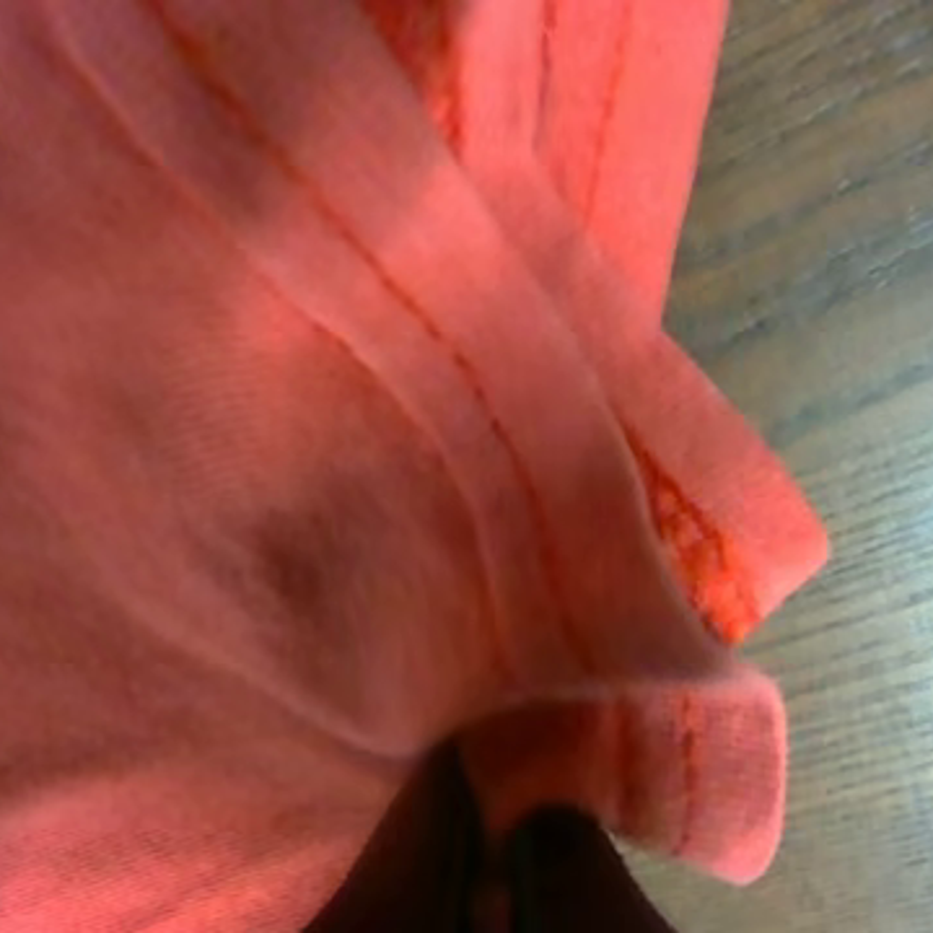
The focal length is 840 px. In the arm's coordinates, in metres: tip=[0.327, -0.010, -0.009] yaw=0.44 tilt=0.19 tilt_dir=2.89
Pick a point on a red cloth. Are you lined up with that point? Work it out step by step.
Red cloth: pixel (221, 478)
Where the gripper would land: (485, 772)
Gap right in the image ≈ -0.028 m
Gap up in the image ≈ 0.034 m
Image right, in the arm's axes = (cos(yaw), sin(yaw)) = (cos(0.44), sin(0.44)) = (0.905, 0.426)
Image up, in the arm's axes = (-sin(yaw), cos(yaw)) = (-0.426, 0.905)
Move = gap right × image right + gap up × image up = -0.028 × (0.905, 0.426) + 0.034 × (-0.426, 0.905) = (-0.040, 0.019) m
Target = tip + move = (0.327, -0.010) + (-0.040, 0.019) = (0.287, 0.009) m
Length of the move = √((-0.040)² + 0.019²) = 0.044 m
Lined up (within 0.02 m)? 0.044 ≥ 0.02, so no
